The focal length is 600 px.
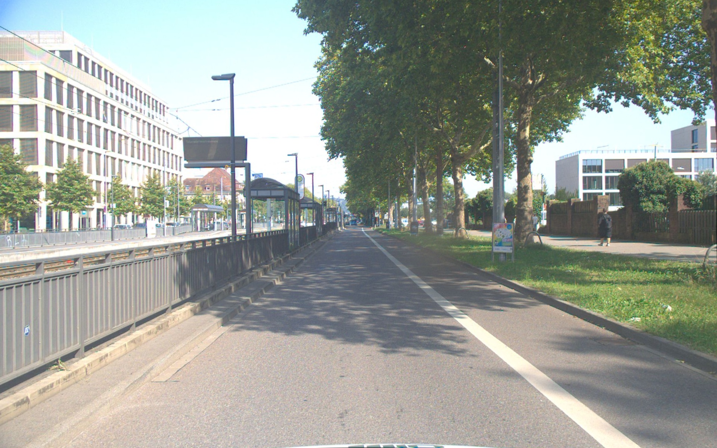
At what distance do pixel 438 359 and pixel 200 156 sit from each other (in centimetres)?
1147

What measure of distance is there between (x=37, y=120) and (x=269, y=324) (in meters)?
72.0

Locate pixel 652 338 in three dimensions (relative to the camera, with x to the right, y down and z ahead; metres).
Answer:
(3.55, 1.38, 7.43)

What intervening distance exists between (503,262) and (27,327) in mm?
14669

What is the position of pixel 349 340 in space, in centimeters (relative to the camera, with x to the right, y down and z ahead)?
(-19, 145, 765)

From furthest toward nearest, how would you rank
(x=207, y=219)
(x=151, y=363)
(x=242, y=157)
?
1. (x=207, y=219)
2. (x=242, y=157)
3. (x=151, y=363)

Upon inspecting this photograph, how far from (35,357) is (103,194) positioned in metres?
77.2

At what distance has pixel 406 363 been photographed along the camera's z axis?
651 cm

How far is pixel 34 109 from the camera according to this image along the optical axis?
70.2m

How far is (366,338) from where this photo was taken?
25.8 ft

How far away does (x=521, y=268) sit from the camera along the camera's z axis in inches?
631

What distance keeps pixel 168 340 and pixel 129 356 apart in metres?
0.90

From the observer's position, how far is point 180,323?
27.9ft

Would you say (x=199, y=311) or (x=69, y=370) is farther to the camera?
(x=199, y=311)

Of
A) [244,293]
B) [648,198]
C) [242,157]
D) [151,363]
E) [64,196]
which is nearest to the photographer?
[151,363]

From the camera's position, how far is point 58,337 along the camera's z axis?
5.34 meters

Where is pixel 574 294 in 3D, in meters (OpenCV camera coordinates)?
(3.74, 1.25, 10.77)

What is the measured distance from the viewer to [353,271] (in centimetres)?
1808

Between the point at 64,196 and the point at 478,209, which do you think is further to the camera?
the point at 478,209

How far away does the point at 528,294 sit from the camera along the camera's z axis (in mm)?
11949

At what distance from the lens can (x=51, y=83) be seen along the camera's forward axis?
72134 millimetres

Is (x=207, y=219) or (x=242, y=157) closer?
(x=242, y=157)

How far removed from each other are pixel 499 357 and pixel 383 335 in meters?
1.84
